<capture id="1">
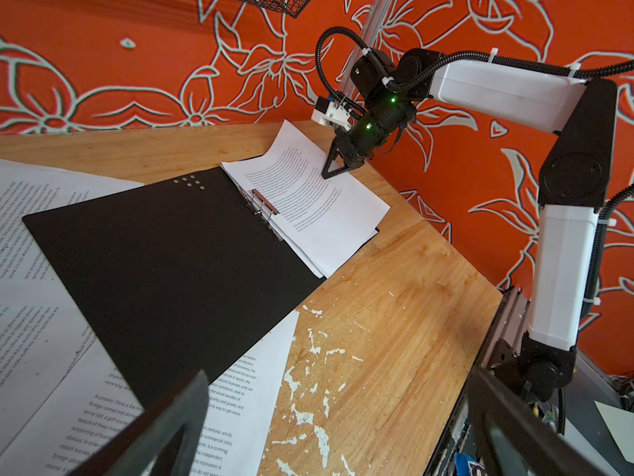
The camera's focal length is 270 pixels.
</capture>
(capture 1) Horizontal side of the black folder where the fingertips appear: right
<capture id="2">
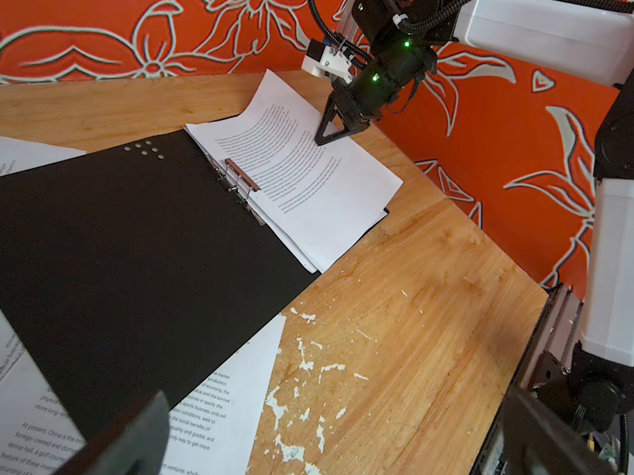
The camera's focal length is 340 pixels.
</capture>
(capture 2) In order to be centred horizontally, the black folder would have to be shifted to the right.
